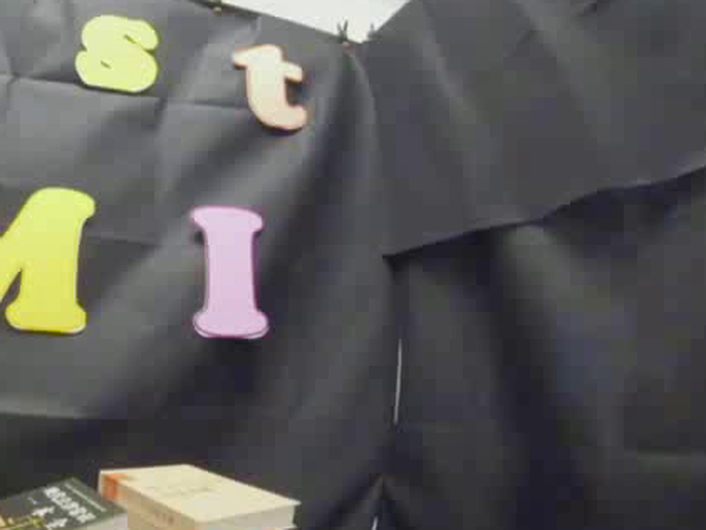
Prompt: As seen in the photo, which lies farther from the camera: the surface at x=482, y=37 or the surface at x=0, y=227?
A: the surface at x=482, y=37
B: the surface at x=0, y=227
Response: A

Prompt: Please report the distance between the lens and the surface at x=51, y=217.
A: 88.9 centimetres
B: 60.6 centimetres
Response: A

Prompt: From where this photo was taken, how far away is the surface at x=61, y=136?
A: 140.3 centimetres
B: 210.0 centimetres
C: 93.8 centimetres
Response: C

Prompt: Please report the distance between the lens and the surface at x=527, y=405.
A: 90.6 centimetres
B: 202.1 centimetres
C: 135.3 centimetres
Response: A

Prompt: What's the as-the-crow-flies distance from the surface at x=7, y=129 to the surface at x=155, y=297?
A: 11.7 centimetres
B: 100.2 centimetres
C: 24.0 centimetres
D: 49.0 centimetres
Response: D

Prompt: Check whether the distance from the camera to the surface at x=7, y=129 exceeds 60 centimetres.
A: No
B: Yes
Response: B

Prompt: Estimate how far from the lens the surface at x=155, y=297 is.
A: 52.0 centimetres
B: 96.7 centimetres
C: 179.7 centimetres
Response: B

